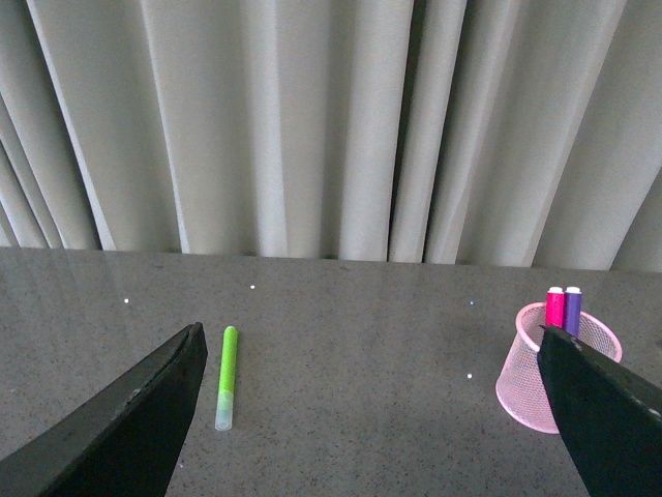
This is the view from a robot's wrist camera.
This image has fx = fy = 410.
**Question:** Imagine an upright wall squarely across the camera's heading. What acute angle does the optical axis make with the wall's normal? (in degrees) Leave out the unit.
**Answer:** 30

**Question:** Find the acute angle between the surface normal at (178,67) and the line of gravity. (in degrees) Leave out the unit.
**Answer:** 85

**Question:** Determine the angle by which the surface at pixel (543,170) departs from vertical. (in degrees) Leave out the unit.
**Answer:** 4

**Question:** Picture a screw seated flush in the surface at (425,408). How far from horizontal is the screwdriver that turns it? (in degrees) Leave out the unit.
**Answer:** 90

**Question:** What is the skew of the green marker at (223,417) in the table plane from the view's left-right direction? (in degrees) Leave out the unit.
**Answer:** 82

